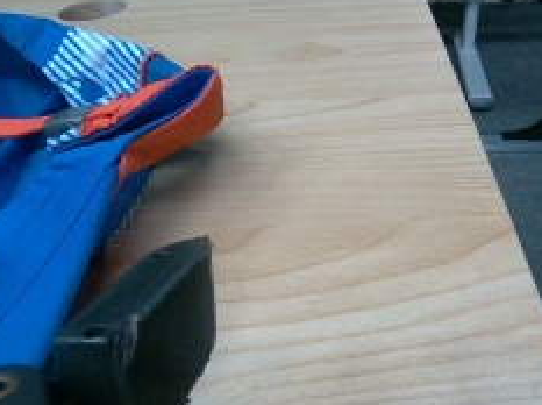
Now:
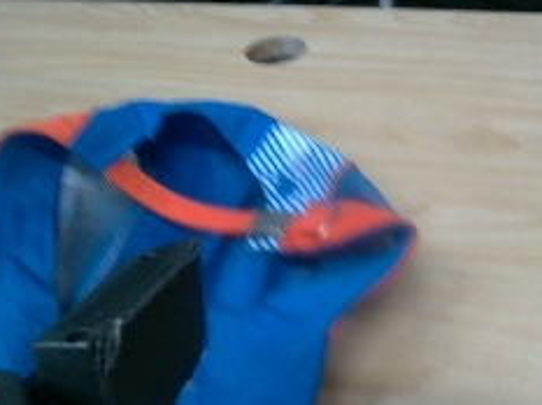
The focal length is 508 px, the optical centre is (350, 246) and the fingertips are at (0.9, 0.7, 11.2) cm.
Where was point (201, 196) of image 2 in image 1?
out of view
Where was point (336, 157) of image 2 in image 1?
[141, 48]
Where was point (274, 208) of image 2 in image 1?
[75, 108]
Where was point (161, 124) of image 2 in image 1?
out of view
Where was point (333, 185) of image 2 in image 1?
[140, 76]
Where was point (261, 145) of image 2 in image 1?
[58, 51]
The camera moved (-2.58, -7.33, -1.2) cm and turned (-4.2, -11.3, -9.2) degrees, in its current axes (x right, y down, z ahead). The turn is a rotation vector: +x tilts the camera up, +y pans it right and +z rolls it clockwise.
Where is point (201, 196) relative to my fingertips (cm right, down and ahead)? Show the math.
In image 1: out of view, so can't triangulate
Depth ≈ 26.1 cm
Right of the camera = (x - centre x) · depth / focal length = (201 - 350) · 26.1 / 508 = -7.7 cm
Down from the camera = (y - centre y) · depth / focal length = (196 - 246) · 26.1 / 508 = -2.6 cm
From the fingertips = (right, down, depth) - fingertips = (-7.7, -2.6, 26.1) - (0.9, 0.7, 11.2) = (-8.6, -3.3, 14.9) cm
Between the fingers? no
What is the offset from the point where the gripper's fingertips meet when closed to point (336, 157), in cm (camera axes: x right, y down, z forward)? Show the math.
In image 1: (141, 48)
Lens distortion: small
Without the rotation = (141, 48) rotated by (4.2, 11.3, 9.2) degrees = (281, -7)
Shift in y = -7 - 157 = -164 px
Pixels from centre = -7 - 246 = -253 px
Depth = (focal length · move down - pixels from centre · move ahead) / shift = (508 · (-7.33) - (-253) · (-1.2)) / (-164) = (-3723.64 - 303.6) / (-164) = -4027.24 / (-164) = 24.6 cm
Right of the camera = (x - centre x) · depth / focal length = (336 - 350) · 24.6 / 508 = -0.7 cm
Down from the camera = (y - centre y) · depth / focal length = (157 - 246) · 24.6 / 508 = -4.3 cm
From the fingertips = (right, down, depth) - fingertips = (-0.7, -4.3, 24.6) - (0.9, 0.7, 11.2) = (-1.6, -5.0, 13.4) cm
Between the fingers? no
